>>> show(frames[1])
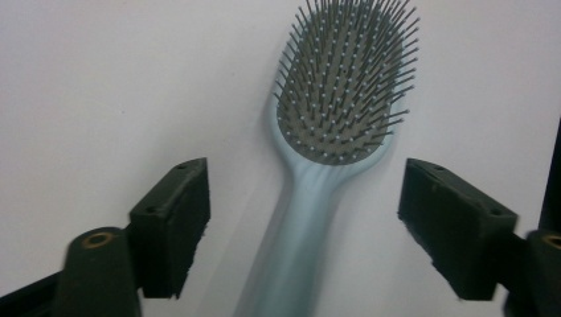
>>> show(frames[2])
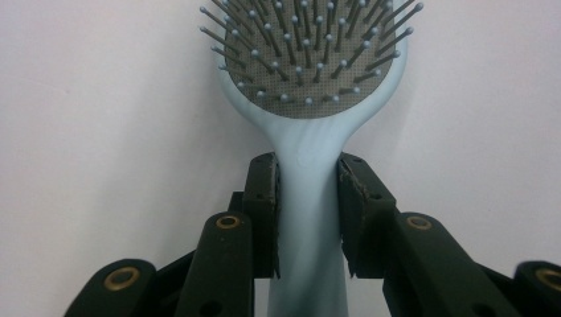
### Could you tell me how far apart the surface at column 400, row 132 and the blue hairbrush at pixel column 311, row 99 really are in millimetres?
Around 60 mm

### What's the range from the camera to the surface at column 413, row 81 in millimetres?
Around 136 mm

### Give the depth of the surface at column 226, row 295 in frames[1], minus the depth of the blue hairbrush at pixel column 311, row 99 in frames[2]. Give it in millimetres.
59 mm

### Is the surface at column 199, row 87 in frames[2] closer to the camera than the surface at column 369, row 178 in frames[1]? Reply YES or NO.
YES

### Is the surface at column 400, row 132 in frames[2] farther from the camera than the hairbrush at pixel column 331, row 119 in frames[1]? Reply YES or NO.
NO

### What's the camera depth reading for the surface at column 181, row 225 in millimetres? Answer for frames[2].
Around 134 mm

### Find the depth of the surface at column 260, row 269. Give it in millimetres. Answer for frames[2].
Around 79 mm

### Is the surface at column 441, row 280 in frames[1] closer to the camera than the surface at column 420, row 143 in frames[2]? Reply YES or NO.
NO

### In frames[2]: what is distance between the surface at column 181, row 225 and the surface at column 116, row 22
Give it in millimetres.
Around 111 mm

